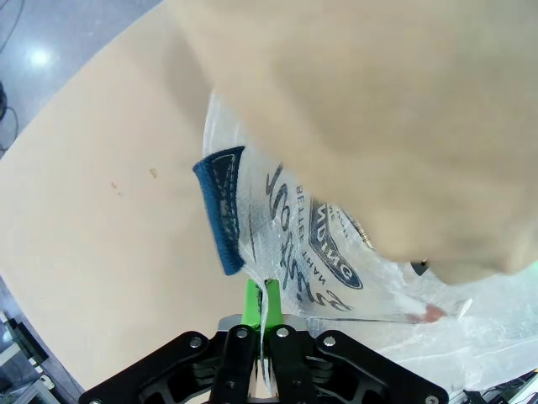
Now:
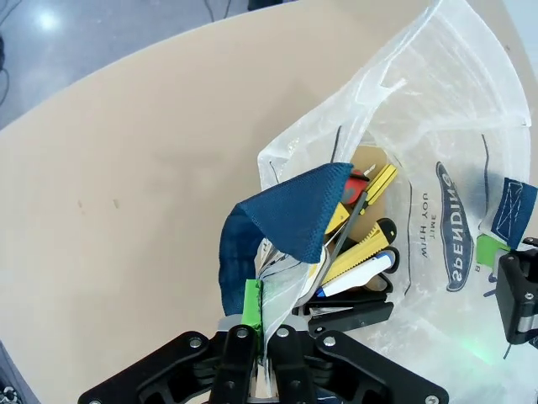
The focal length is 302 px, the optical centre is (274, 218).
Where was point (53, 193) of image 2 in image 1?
[79, 175]
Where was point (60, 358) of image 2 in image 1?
[121, 354]
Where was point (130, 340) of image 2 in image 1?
[193, 313]
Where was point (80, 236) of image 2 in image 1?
[117, 211]
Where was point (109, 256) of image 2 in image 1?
[153, 224]
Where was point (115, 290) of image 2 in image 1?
[167, 261]
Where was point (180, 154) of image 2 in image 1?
[207, 96]
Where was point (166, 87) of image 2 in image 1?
[176, 36]
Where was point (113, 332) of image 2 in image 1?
[172, 309]
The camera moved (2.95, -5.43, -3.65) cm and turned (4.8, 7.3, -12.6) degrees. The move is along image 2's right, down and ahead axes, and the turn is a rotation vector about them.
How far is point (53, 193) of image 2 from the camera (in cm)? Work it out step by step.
Match in image 1: (79, 175)
Lens distortion: too large to triangulate
Depth by eye ~ 35.6 cm
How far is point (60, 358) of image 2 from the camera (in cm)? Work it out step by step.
Match in image 1: (121, 354)
Lens distortion: too large to triangulate
Depth by eye ~ 37.7 cm
